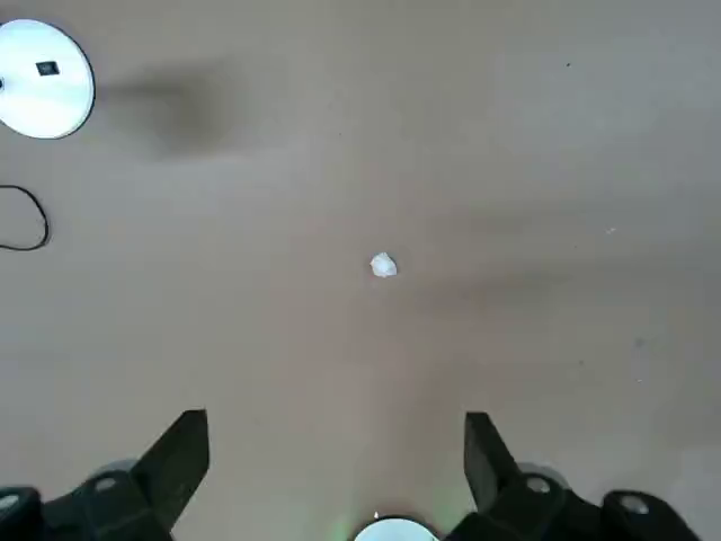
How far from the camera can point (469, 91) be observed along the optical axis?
21.66 inches

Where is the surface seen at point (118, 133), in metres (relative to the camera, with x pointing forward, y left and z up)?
(0.570, 0.320, 0.188)

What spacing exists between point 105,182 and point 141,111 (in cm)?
10.8

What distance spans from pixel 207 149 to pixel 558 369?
1.893ft

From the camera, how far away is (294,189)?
582 mm

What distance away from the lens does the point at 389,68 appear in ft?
1.790

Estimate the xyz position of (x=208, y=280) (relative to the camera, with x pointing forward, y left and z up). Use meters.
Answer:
(0.612, 0.215, -0.005)

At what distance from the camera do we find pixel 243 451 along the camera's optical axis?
2.208 feet

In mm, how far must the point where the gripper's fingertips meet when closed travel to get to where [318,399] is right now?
515

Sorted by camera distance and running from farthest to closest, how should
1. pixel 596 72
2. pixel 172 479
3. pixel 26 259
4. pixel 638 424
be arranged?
pixel 638 424 → pixel 26 259 → pixel 596 72 → pixel 172 479

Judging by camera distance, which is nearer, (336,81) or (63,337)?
(336,81)

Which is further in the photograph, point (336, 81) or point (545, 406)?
point (545, 406)

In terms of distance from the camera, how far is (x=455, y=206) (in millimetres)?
583

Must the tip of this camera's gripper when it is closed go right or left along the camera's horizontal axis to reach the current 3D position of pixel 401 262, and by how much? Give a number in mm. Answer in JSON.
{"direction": "right", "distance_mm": 62}

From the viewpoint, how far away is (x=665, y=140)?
1.836ft

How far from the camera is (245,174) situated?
57.9cm

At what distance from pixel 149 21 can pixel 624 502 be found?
660 mm

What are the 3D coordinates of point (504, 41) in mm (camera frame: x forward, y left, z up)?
(536, -175, 291)

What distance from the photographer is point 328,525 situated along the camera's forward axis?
0.701 m

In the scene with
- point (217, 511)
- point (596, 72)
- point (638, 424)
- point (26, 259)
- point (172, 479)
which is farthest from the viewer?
point (217, 511)

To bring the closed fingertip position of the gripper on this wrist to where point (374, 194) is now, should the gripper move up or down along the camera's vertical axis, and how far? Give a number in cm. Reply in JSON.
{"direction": "up", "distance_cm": 16.0}

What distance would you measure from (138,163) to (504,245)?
0.503m

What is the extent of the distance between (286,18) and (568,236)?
1.507 feet

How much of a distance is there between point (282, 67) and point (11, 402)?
0.640 meters

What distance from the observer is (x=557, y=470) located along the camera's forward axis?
2.202ft

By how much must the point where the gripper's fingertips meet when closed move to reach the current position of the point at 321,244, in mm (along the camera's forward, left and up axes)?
(441, 47, 95)

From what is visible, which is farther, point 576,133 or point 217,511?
point 217,511
